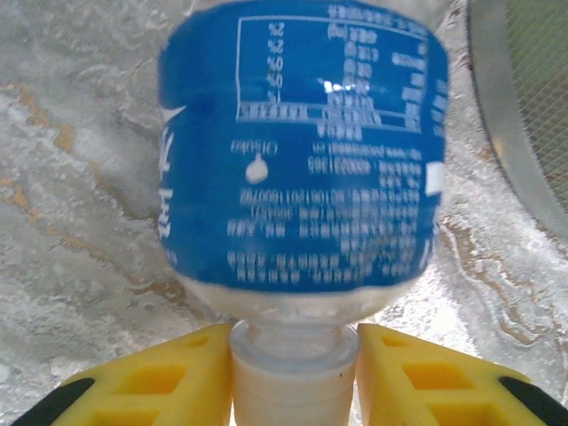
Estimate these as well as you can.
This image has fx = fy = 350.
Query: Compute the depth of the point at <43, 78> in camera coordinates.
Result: roughly 90 mm
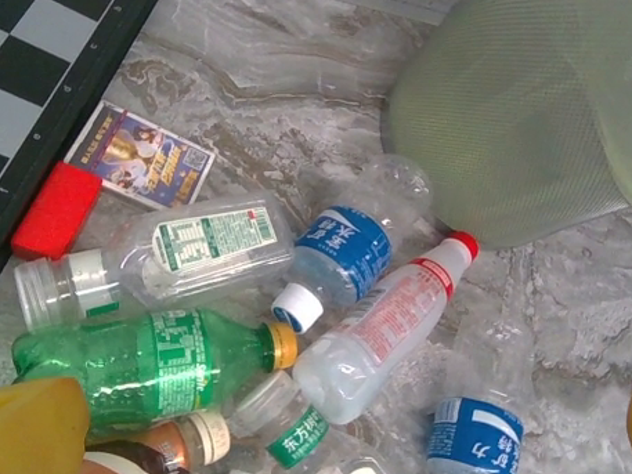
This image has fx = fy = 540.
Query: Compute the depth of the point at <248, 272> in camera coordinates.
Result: roughly 355 mm
